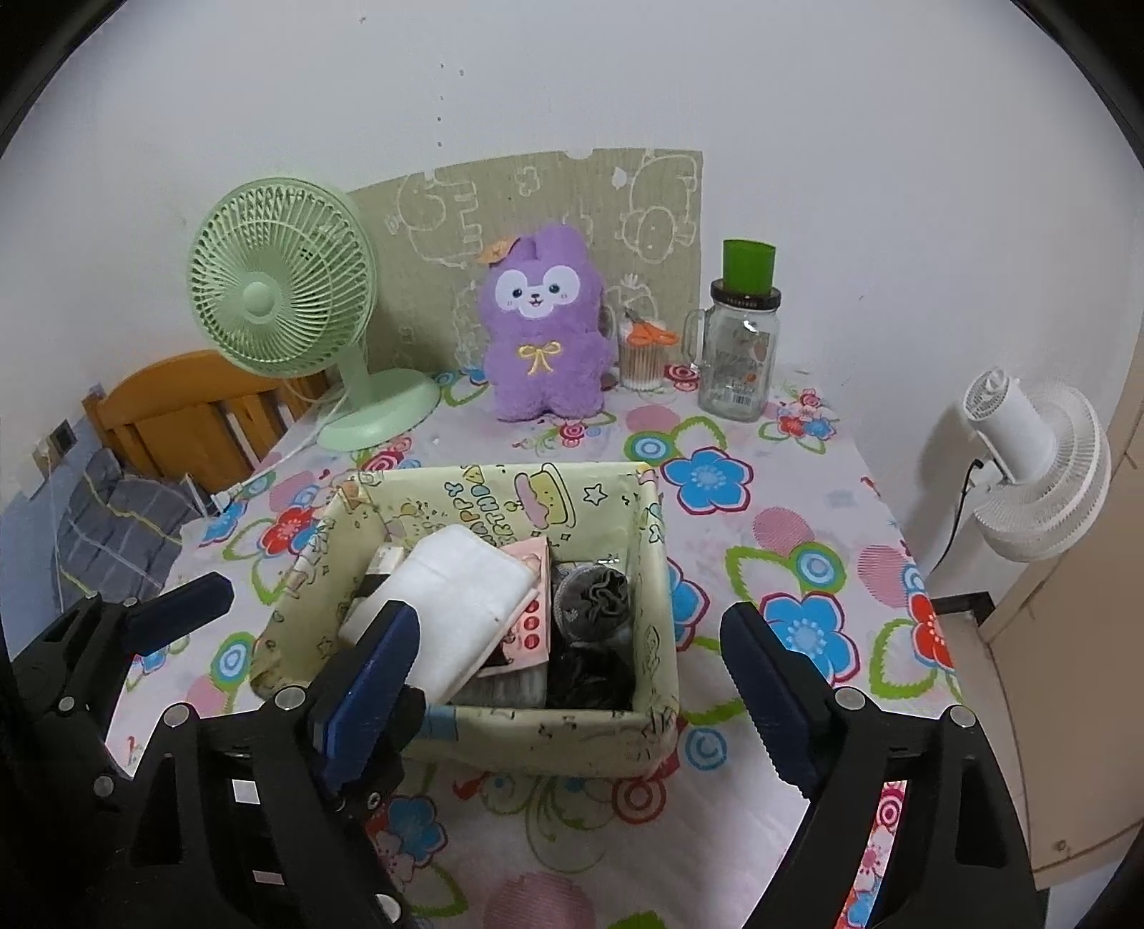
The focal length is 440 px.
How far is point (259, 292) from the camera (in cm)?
29.2
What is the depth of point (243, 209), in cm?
24.9
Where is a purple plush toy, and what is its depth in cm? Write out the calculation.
Pixel: (544, 336)
Edge pixels: (486, 328), (600, 318)
Size in pixels = sqrt((600 - 486)^2 + (328 - 318)^2) = 114 px
Real size: about 12.2 cm
Depth = focal length * real size / size in pixels = 440 * 12.2 / 114 = 47.1 cm
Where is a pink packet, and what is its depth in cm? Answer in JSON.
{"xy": [533, 622], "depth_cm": 21.4}
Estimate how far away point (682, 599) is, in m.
0.29
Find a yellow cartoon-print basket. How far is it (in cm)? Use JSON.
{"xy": [501, 479], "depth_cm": 26.1}
